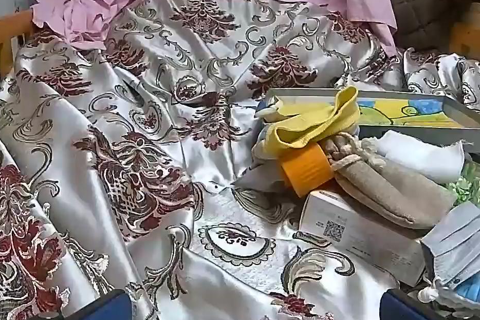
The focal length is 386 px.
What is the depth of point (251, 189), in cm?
42.2
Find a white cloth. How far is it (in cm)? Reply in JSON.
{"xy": [421, 155], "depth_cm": 38.9}
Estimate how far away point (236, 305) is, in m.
0.264
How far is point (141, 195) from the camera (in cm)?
40.1
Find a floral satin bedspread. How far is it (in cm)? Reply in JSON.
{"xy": [97, 164], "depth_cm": 34.3}
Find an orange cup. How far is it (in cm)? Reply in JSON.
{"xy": [305, 170], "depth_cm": 35.3}
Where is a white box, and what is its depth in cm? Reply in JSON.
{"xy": [358, 231], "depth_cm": 35.0}
